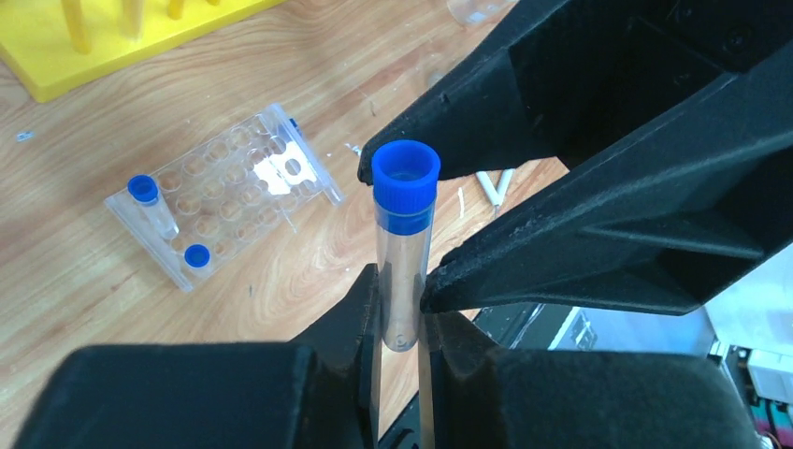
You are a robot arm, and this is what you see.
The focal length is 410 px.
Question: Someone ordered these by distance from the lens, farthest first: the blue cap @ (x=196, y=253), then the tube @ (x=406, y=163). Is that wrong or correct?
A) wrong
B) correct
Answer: B) correct

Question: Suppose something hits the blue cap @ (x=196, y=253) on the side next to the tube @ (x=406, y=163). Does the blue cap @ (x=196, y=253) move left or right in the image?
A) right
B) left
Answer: B) left

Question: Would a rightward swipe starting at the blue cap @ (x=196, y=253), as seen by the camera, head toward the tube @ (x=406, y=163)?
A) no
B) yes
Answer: B) yes

